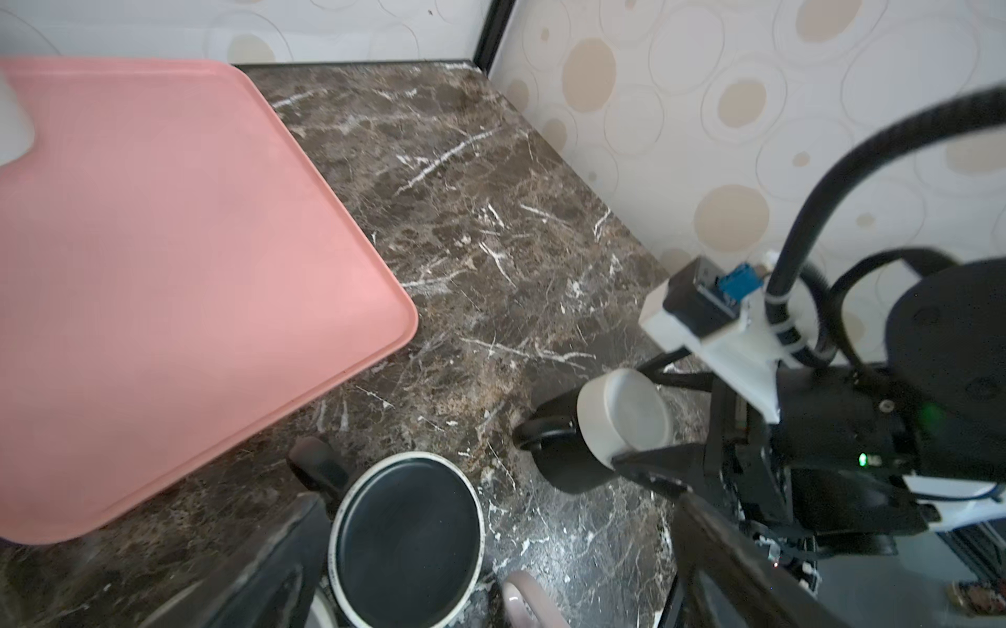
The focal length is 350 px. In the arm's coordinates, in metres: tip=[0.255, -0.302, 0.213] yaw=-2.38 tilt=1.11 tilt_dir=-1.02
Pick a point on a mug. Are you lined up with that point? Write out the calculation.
Mug: pixel (406, 541)
Spot straight below the gripper: (410, 544)
Offset right in the picture ≈ -0.002 m
Offset up in the picture ≈ 0.001 m
Picture right, in the arm's axes = (cos(yaw), sin(yaw)) = (cos(-2.38), sin(-2.38)) = (-0.724, -0.690)
Picture up, in the arm's axes = (-sin(yaw), cos(yaw)) = (0.690, -0.724)
Move = offset right * picture right + offset up * picture up = -0.002 * (-0.724, -0.690) + 0.001 * (0.690, -0.724) = (0.002, 0.001) m
Target = tip + move = (0.255, -0.302) + (0.002, 0.001) = (0.257, -0.301) m
Length of the move = sqrt(0.002^2 + 0.001^2) = 0.002 m
Lined up (within 0.02 m)? 0.002 < 0.02, so yes
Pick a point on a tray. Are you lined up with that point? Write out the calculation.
Tray: pixel (200, 293)
Spot straight below the gripper: (410, 544)
Offset right in the picture ≈ -0.171 m
Offset up in the picture ≈ 0.163 m
Picture right, in the arm's axes = (cos(yaw), sin(yaw)) = (cos(-2.38), sin(-2.38)) = (-0.724, -0.690)
Picture up, in the arm's axes = (-sin(yaw), cos(yaw)) = (0.690, -0.724)
Move = offset right * picture right + offset up * picture up = -0.171 * (-0.724, -0.690) + 0.163 * (0.690, -0.724) = (0.236, 0.000) m
Target = tip + move = (0.255, -0.302) + (0.236, 0.000) = (0.491, -0.302) m
Length of the move = sqrt(0.236^2 + 0.000^2) = 0.236 m
Lined up (within 0.02 m)? 0.236 >= 0.02, so no
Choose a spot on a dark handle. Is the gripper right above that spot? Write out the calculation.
Dark handle: pixel (543, 428)
Spot straight below the gripper: (410, 544)
Offset right in the picture ≈ 0.114 m
Offset up in the picture ≈ 0.083 m
Picture right, in the arm's axes = (cos(yaw), sin(yaw)) = (cos(-2.38), sin(-2.38)) = (-0.724, -0.690)
Picture up, in the arm's axes = (-sin(yaw), cos(yaw)) = (0.690, -0.724)
Move = offset right * picture right + offset up * picture up = 0.114 * (-0.724, -0.690) + 0.083 * (0.690, -0.724) = (-0.025, -0.139) m
Target = tip + move = (0.255, -0.302) + (-0.025, -0.139) = (0.230, -0.441) m
Length of the move = sqrt((-0.025)^2 + (-0.139)^2) = 0.141 m
Lined up (within 0.02 m)? 0.141 >= 0.02, so no
